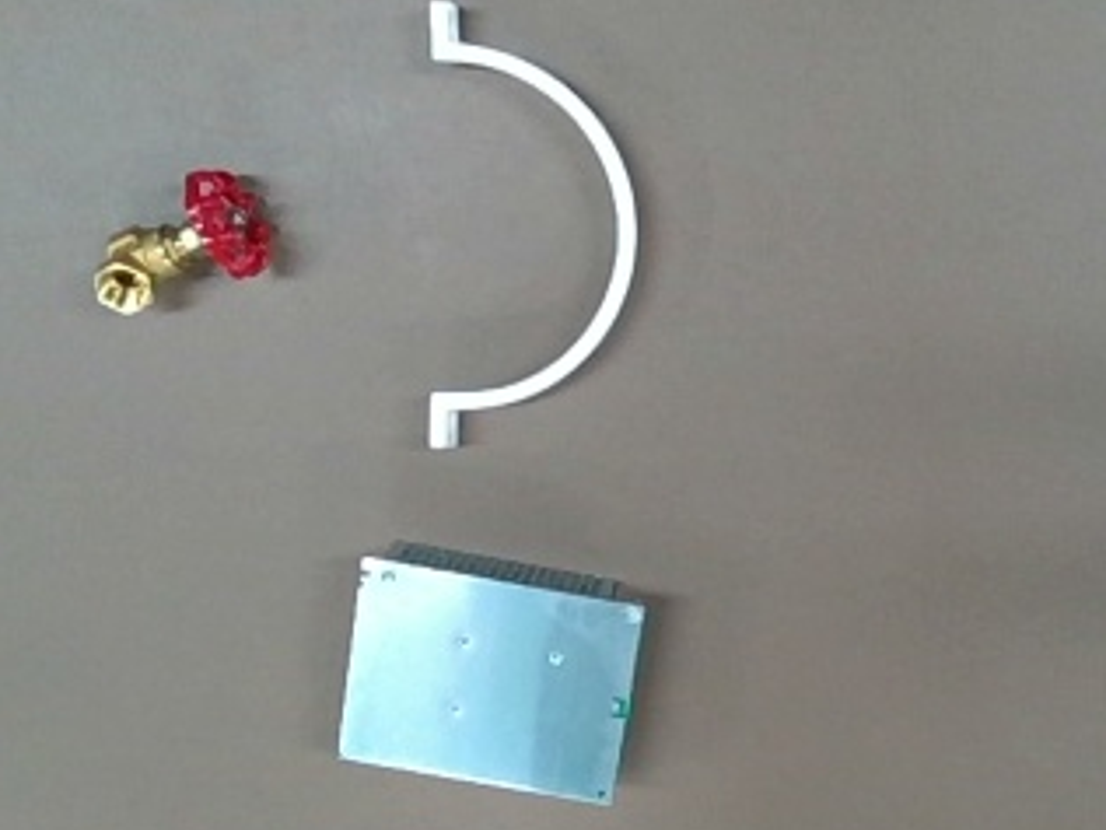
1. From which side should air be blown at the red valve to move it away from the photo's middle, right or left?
Right.
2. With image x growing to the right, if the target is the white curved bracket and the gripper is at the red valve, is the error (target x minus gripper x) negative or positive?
Positive.
